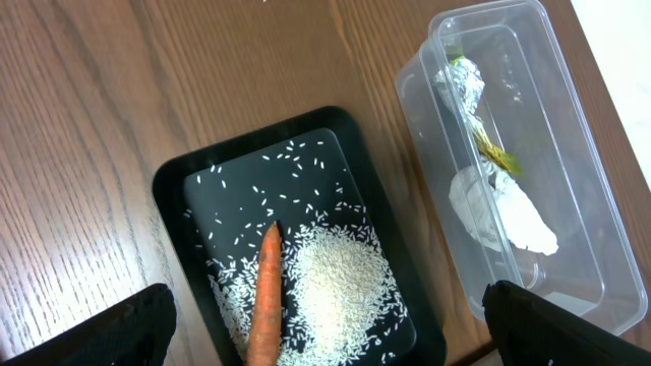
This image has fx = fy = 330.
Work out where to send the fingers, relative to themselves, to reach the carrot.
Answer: 5.5 cm to the left / 18.0 cm down / 11.8 cm forward
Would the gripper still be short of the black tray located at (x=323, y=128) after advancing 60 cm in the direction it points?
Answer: no
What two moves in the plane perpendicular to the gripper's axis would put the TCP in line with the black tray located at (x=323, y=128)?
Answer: 0.4 cm to the left / 2.6 cm down
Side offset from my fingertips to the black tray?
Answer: 0.4 cm to the left
